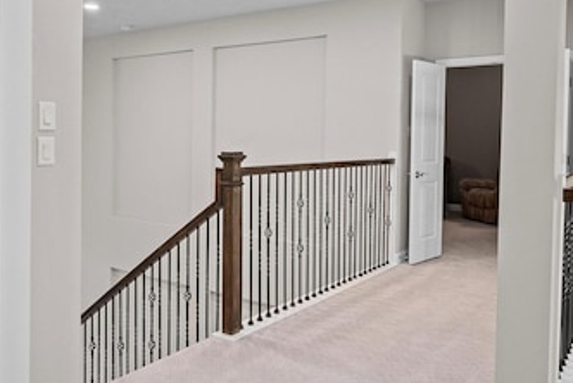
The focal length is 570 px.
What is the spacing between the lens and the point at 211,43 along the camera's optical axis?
6.84m

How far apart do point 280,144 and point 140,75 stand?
2.53m

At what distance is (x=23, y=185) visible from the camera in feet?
7.18

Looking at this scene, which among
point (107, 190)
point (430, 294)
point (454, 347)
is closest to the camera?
point (454, 347)

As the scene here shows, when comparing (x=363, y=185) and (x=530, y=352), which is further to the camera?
(x=363, y=185)

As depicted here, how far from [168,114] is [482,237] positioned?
14.2 ft

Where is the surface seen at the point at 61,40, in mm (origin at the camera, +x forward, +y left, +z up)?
(2297, 929, 624)

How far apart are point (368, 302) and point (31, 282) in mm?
2636

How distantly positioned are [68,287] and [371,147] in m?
3.83

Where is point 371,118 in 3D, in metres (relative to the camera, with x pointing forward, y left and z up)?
(5.69, -0.85, 0.74)

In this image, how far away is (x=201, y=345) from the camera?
11.2 feet

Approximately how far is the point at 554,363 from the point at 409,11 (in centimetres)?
395

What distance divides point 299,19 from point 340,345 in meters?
3.83

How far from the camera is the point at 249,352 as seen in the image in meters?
3.31

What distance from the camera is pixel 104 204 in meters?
8.29

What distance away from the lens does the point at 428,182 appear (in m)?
5.78

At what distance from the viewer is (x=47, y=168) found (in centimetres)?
230

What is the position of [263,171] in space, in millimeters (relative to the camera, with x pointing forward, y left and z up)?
(3769, 155, 137)

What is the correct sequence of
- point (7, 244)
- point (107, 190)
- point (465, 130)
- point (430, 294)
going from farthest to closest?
point (465, 130), point (107, 190), point (430, 294), point (7, 244)

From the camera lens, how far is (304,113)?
249 inches

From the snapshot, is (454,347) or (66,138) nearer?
(66,138)

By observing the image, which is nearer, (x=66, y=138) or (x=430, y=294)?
(x=66, y=138)

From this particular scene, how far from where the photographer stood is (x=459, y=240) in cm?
703
